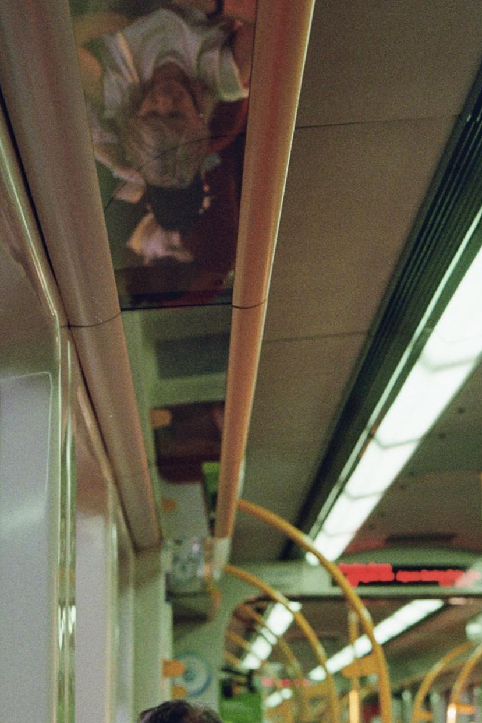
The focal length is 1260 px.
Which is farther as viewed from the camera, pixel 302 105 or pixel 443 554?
pixel 443 554

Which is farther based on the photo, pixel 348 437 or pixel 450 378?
pixel 348 437

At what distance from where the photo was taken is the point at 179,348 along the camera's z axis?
372 centimetres

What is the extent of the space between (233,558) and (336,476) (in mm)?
4787

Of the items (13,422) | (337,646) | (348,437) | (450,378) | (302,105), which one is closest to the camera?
(13,422)

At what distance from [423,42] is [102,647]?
2.81 m

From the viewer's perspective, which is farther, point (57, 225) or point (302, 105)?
point (302, 105)

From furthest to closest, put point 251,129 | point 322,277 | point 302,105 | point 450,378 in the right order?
1. point 450,378
2. point 322,277
3. point 302,105
4. point 251,129

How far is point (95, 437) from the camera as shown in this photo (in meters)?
4.17

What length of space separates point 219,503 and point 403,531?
551cm

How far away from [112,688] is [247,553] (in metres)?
7.69

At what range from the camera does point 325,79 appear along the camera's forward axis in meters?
3.42

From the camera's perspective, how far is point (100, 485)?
15.9 ft

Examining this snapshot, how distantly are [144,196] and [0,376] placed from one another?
0.65 metres

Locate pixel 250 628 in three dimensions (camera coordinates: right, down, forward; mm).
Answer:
(147, 4072, 19182)

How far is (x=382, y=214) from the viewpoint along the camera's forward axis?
14.4 feet

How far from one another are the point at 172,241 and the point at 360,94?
1004 mm

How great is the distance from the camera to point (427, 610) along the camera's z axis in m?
17.0

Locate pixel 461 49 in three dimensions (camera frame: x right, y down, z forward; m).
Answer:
(0.58, -0.82, 3.30)

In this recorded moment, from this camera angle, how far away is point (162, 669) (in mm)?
7976

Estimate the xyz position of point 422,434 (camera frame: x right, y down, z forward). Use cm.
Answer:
(109, 44, 753)

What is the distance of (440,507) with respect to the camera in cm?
1073

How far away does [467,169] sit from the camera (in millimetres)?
3969
